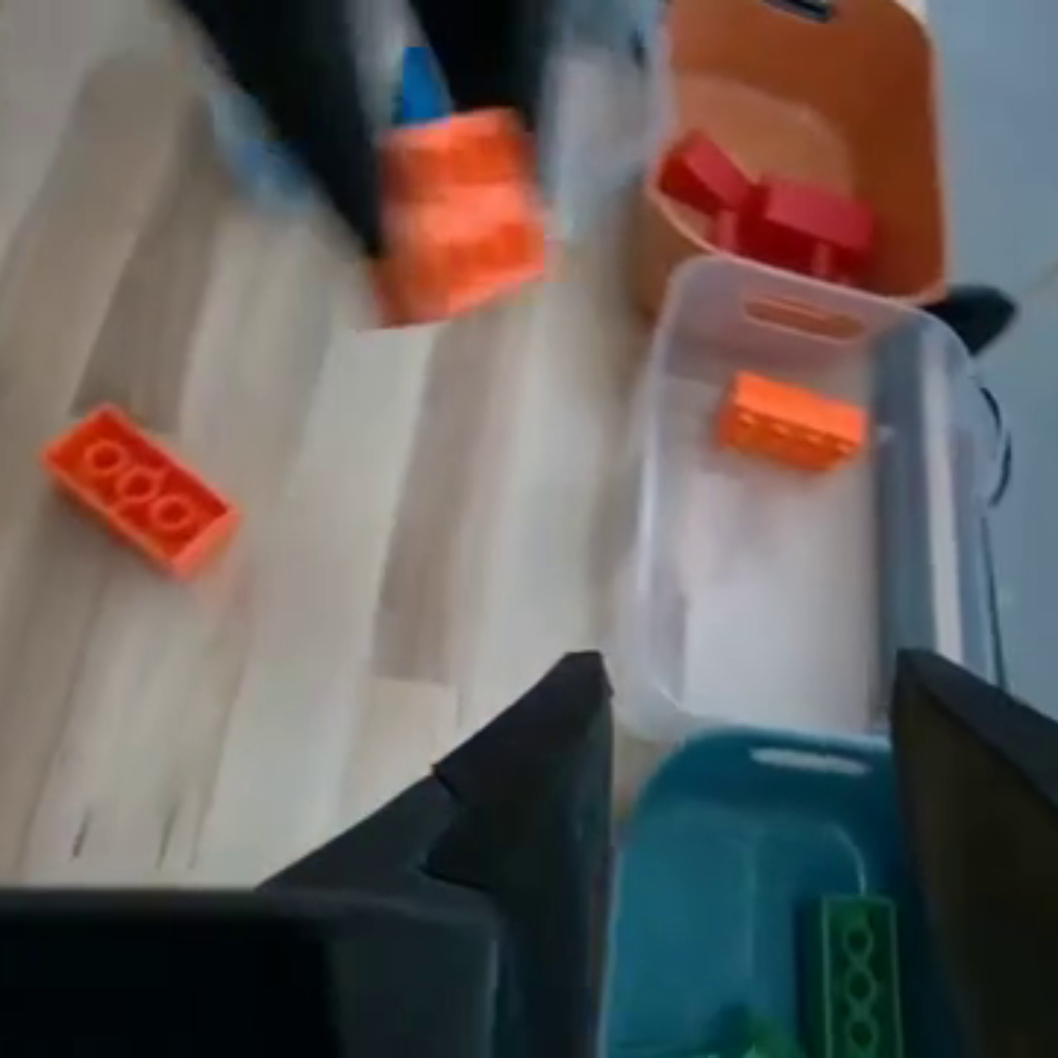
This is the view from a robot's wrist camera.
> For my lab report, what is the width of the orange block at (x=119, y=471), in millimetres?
36 mm.
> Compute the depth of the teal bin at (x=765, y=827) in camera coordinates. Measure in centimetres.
39.6 cm.
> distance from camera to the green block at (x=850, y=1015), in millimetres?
360 mm.
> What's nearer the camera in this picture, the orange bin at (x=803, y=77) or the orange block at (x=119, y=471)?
The orange block.
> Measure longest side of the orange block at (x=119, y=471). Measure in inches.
2.8 in.
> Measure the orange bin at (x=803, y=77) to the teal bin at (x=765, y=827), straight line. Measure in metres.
0.415 m.
